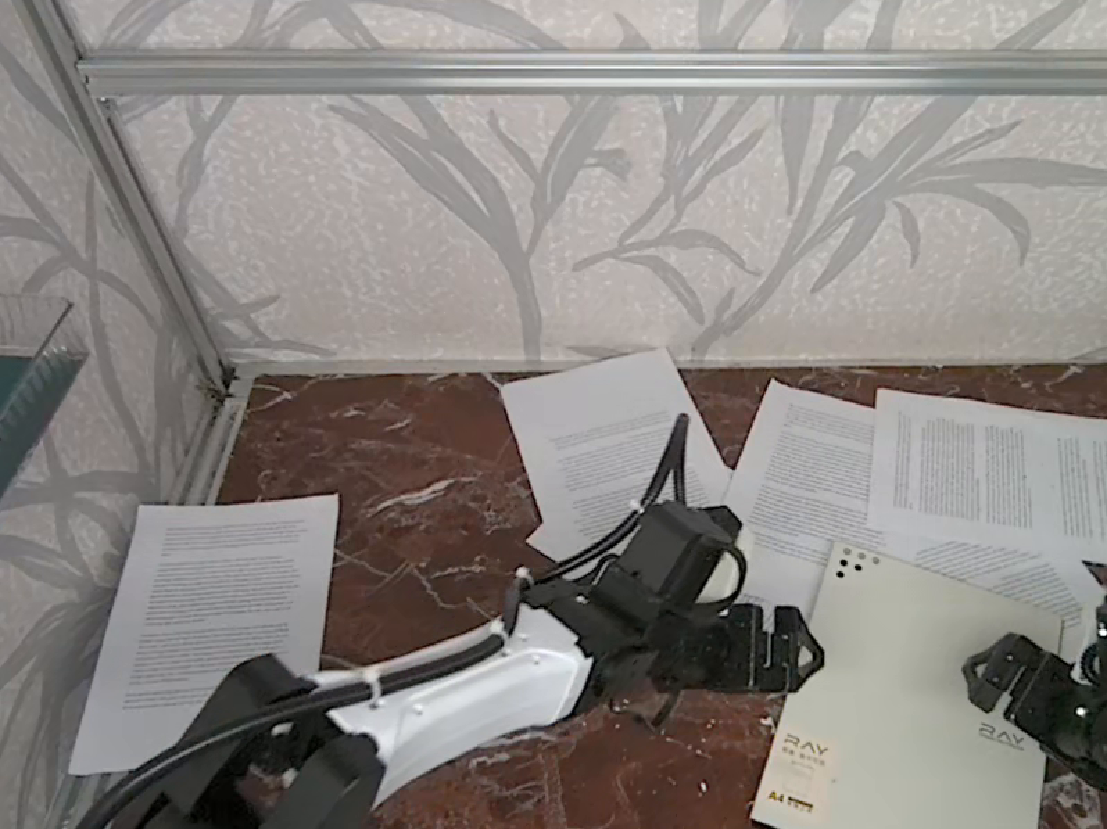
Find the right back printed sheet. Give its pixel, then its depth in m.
(1070, 485), 1.138 m
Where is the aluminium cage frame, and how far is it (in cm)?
(99, 793), 92.9 cm
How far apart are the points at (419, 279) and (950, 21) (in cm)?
62.5
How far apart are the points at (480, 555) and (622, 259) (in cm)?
36.8
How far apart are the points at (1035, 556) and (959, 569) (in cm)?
8.4
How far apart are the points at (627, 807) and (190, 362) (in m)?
0.754
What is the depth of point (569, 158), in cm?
105.8
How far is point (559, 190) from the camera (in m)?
1.094
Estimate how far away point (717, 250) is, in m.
1.154
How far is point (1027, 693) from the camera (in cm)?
80.6
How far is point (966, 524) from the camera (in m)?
1.101
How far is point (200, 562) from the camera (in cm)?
107.0
